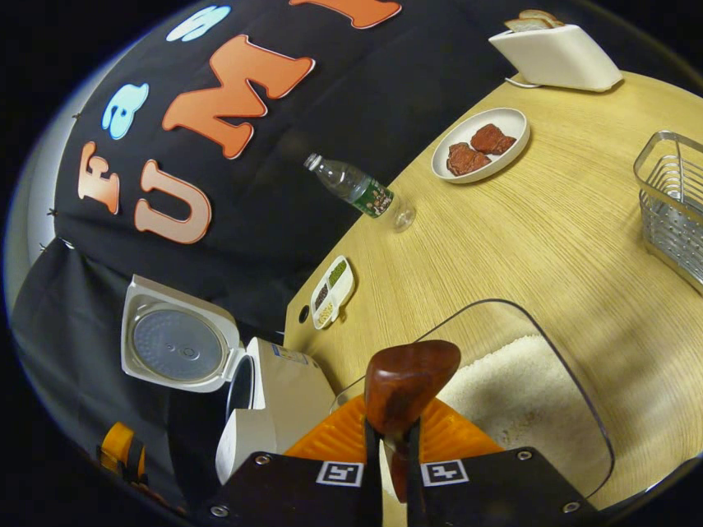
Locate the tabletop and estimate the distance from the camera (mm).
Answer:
(560,246), 206 mm

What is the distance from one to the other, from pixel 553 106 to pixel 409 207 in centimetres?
35.8

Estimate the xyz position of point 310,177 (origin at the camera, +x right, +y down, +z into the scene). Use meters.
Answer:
(-0.119, -0.267, 0.691)

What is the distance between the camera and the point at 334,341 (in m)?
0.514

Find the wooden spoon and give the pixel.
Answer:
[408,381]

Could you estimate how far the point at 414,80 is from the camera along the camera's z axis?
0.501 m

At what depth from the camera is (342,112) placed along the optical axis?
1.853ft

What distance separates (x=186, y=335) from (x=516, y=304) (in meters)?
0.520

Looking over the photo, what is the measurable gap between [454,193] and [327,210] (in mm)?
433

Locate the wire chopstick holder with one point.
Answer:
(696, 208)

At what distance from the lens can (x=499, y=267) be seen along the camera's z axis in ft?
0.876

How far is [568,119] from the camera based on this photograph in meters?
0.236

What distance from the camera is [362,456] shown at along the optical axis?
7.3cm

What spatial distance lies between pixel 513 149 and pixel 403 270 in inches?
11.06

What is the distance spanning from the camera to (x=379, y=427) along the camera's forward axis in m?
0.092

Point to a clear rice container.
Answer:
[572,388]

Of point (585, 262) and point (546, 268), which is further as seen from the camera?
point (546, 268)

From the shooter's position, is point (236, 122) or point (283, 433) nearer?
point (283, 433)

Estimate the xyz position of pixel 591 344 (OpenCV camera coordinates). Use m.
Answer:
(0.195, 0.074, 0.139)

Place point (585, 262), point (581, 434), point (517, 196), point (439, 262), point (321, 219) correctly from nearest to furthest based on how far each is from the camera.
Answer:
1. point (581, 434)
2. point (585, 262)
3. point (517, 196)
4. point (439, 262)
5. point (321, 219)

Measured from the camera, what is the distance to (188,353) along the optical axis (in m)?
0.436
